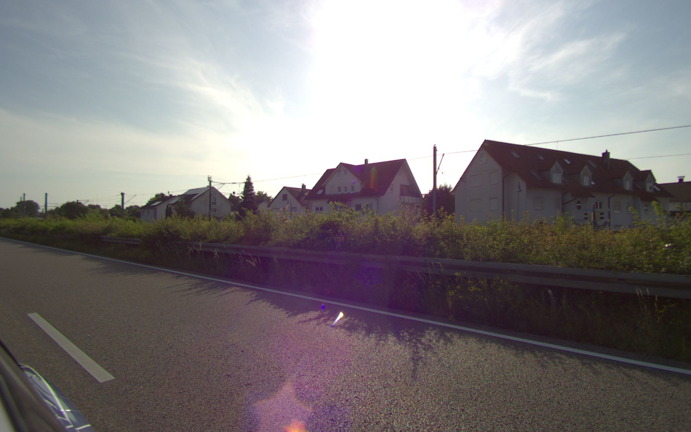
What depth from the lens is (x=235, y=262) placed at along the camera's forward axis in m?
10.3

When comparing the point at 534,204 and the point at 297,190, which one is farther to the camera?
the point at 297,190

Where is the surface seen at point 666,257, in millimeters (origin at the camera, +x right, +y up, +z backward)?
(3954, -498, -4518)

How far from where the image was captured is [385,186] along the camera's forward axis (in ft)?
165

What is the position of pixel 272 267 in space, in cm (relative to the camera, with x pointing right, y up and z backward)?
(-204, -140, -1008)

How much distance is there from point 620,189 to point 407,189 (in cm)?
2686

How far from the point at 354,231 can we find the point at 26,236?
3446cm

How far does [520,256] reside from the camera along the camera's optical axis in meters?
5.83

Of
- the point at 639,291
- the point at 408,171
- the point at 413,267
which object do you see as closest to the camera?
the point at 639,291

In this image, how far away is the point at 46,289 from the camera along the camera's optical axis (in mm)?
8076

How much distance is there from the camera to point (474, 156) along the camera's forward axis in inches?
1685

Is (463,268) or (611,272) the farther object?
(463,268)

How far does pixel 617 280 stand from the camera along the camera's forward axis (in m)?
4.73

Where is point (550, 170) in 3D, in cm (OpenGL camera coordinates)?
(2187, 474, -3892)

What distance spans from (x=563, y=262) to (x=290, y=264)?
236 inches

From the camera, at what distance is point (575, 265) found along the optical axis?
5.00 m

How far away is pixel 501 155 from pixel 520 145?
625 cm

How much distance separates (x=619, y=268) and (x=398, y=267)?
3281 mm

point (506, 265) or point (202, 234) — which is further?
point (202, 234)

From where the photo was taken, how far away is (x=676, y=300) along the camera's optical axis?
466 centimetres

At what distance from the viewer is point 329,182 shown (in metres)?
56.1

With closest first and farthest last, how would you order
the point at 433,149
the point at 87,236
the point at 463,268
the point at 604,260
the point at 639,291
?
the point at 639,291, the point at 604,260, the point at 463,268, the point at 87,236, the point at 433,149

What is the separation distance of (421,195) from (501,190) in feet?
61.8
